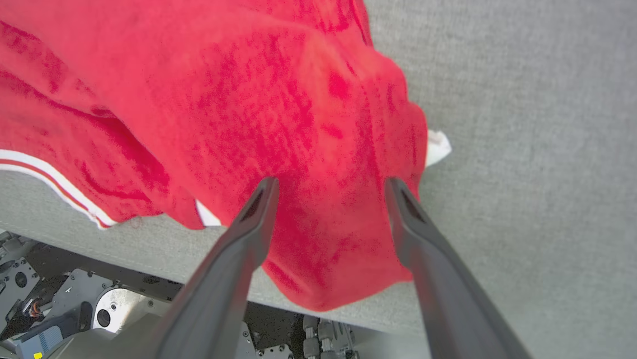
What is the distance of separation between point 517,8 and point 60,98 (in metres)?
0.23

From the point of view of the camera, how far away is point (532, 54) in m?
0.13

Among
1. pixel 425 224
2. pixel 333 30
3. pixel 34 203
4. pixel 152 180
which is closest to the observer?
pixel 425 224

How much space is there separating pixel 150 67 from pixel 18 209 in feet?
0.57

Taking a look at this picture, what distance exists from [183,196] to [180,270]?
55mm

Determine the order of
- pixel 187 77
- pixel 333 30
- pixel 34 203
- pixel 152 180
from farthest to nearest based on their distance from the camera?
1. pixel 34 203
2. pixel 152 180
3. pixel 333 30
4. pixel 187 77

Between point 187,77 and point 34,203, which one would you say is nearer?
point 187,77

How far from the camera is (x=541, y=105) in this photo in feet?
0.42

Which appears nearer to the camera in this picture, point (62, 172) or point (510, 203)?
point (510, 203)

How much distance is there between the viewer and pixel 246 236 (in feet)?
0.25

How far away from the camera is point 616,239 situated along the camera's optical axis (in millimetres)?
135

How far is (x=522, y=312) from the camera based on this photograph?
0.491ft

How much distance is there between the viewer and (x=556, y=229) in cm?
13.8

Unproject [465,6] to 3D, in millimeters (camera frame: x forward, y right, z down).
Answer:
(127, 72, -85)

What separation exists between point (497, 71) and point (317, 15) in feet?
0.30

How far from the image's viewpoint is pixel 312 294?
145 mm

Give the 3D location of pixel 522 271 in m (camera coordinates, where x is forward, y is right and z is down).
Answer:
(0.145, 0.111, 0.050)

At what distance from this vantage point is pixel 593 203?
133mm

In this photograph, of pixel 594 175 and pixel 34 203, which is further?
pixel 34 203

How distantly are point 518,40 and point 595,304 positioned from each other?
151 mm

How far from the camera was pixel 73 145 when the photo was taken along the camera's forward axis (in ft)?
0.51

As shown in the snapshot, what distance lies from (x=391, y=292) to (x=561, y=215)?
0.324 ft

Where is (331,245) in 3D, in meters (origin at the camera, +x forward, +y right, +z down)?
(0.139, 0.007, 0.033)
